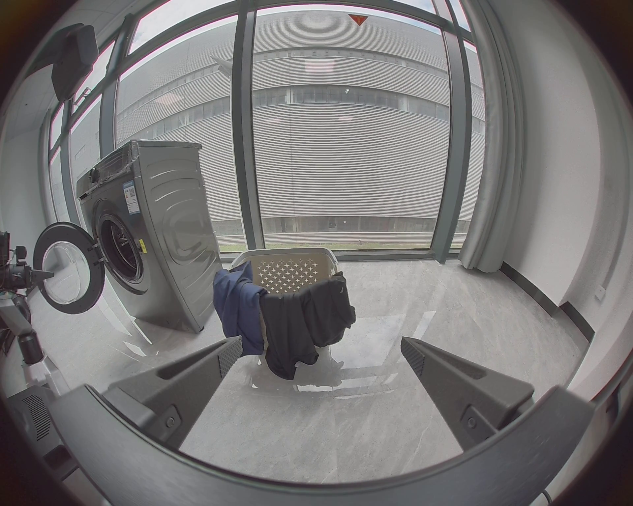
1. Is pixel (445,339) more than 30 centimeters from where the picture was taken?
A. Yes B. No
A.
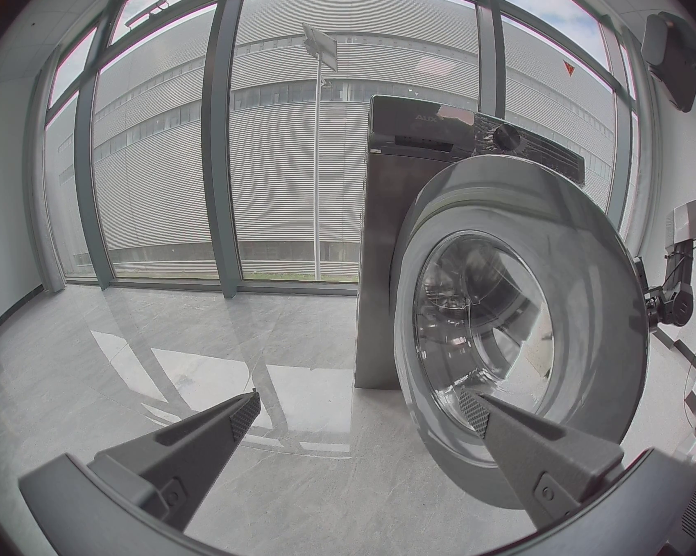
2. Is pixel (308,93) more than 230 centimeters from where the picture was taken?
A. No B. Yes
A.
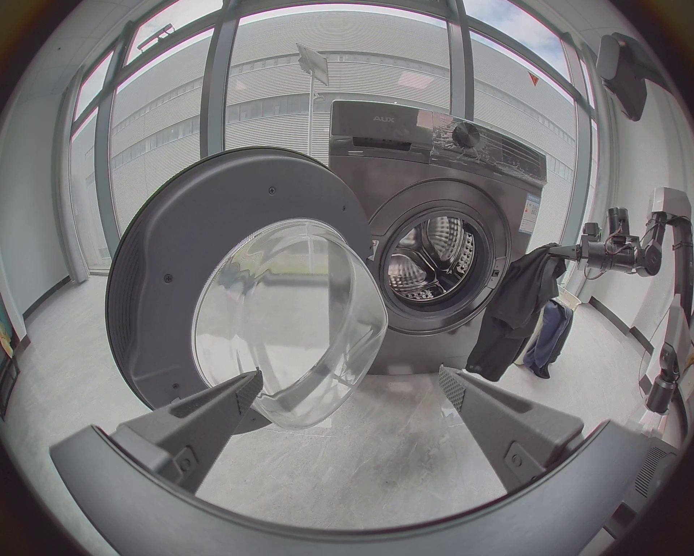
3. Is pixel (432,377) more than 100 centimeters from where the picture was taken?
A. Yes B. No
B.
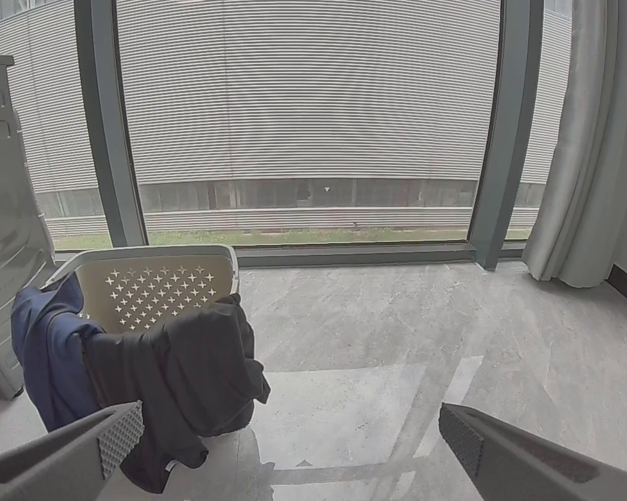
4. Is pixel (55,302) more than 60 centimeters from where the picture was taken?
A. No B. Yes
A.
